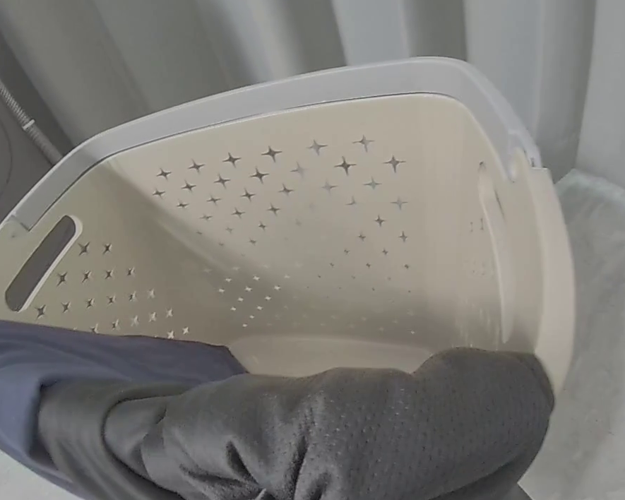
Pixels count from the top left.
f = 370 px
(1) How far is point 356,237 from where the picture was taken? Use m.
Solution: The camera is 0.356 m from point 356,237.
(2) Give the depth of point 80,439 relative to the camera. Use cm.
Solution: 12.9 cm, roughly.
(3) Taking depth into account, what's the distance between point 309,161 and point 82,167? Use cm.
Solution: It comes to 22.8 cm.
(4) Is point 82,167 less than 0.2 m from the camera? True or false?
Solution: False
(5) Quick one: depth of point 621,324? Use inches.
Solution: It's about 16.0 in away.
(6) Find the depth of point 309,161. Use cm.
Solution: It's 31.0 cm away.
